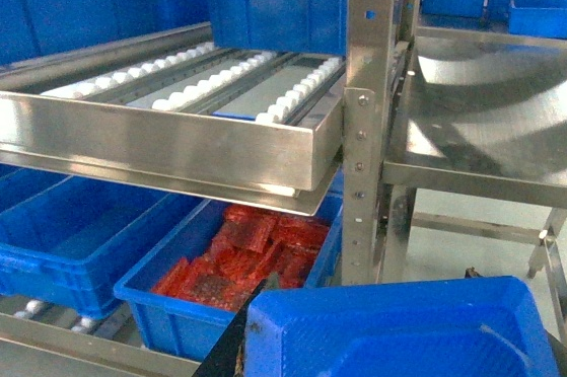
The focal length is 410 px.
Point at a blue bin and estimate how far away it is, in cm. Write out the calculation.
Pixel: (447, 358)
Endpoints: (245, 355), (552, 355)
Size in the image = 552 − 245 = 307 px
True size ≈ 4.7 cm
Distance from the camera = focal length × true size / size in the image = 410 × 4.7 / 307 = 6.3 cm
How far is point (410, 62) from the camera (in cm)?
95.2
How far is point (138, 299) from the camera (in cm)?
73.3
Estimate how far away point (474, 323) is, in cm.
6.3
